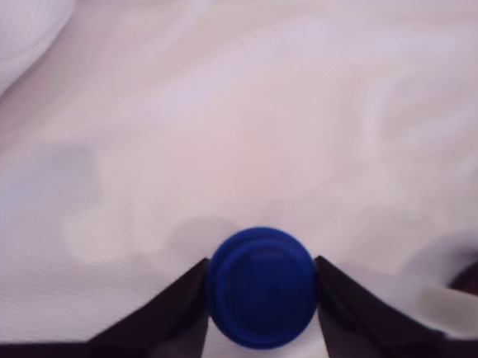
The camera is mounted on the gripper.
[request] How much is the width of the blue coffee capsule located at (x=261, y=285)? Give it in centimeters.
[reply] 3.2 cm
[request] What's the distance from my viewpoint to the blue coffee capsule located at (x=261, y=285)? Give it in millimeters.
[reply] 109 mm
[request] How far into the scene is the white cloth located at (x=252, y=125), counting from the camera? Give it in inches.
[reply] 7.4 in
